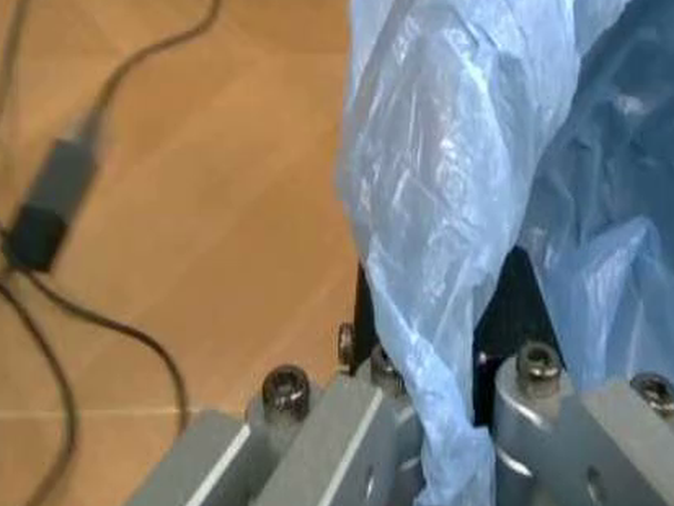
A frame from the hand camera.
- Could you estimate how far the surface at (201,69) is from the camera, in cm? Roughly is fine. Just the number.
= 78
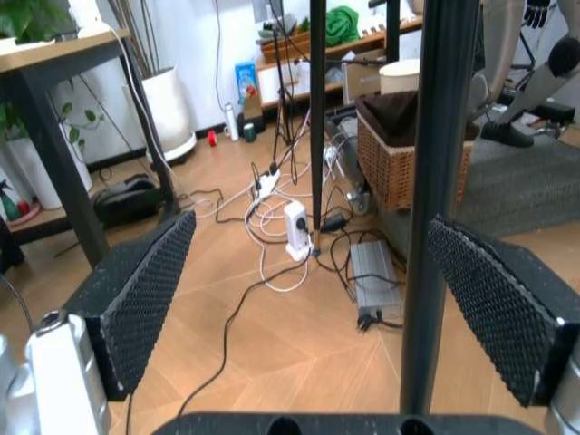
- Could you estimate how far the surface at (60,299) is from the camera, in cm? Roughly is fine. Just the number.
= 134
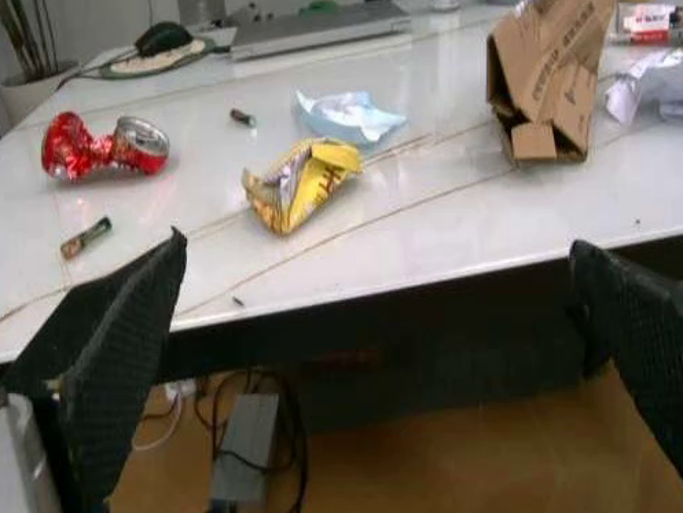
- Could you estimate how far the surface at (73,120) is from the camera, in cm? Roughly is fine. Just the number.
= 45
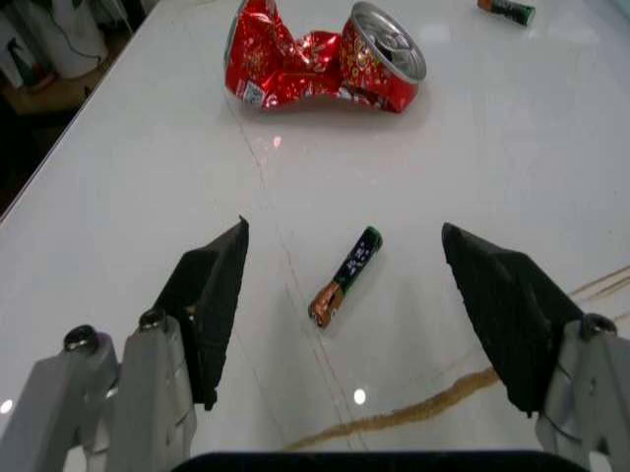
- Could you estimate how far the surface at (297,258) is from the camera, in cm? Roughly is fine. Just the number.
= 16
